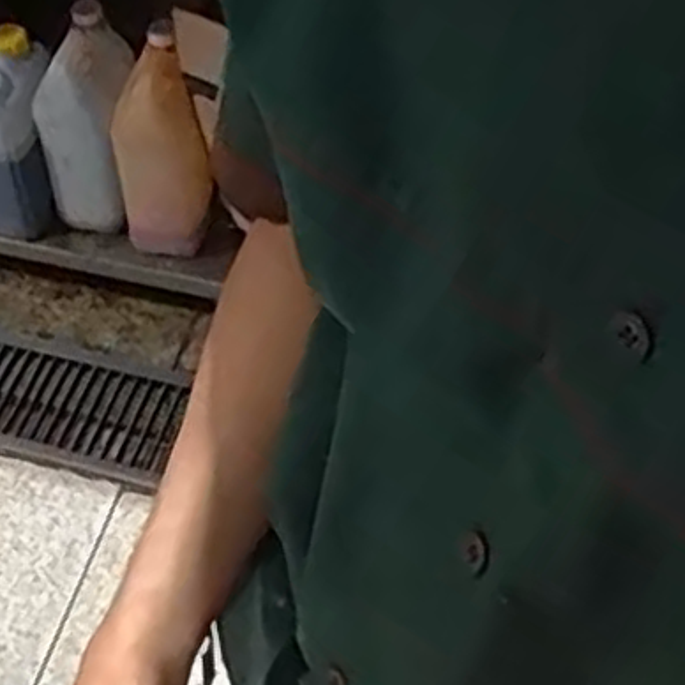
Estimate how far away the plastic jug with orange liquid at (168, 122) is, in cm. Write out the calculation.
Edge pixels: (150, 24), (193, 255)
Real size ≈ 35.1 cm
Apparent size = √((193 − 150)² + (255 − 24)²) = 235 px
Focal length ≈ 1060 px
Depth = focal length × real size ÷ apparent size = 1060 × 35.1 ÷ 235 = 158.3 cm
